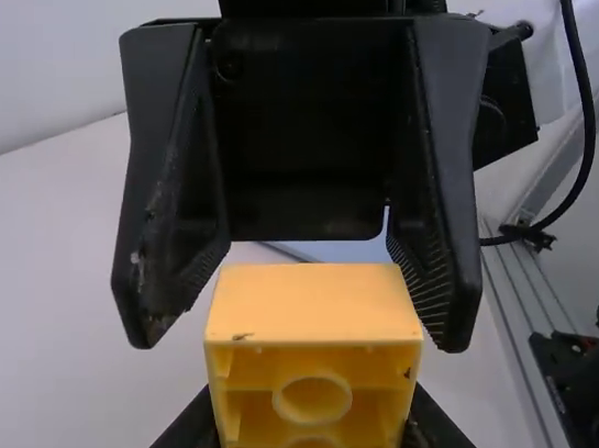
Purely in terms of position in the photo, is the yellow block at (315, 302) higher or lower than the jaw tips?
higher
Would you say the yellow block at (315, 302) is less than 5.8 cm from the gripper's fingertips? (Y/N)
Y
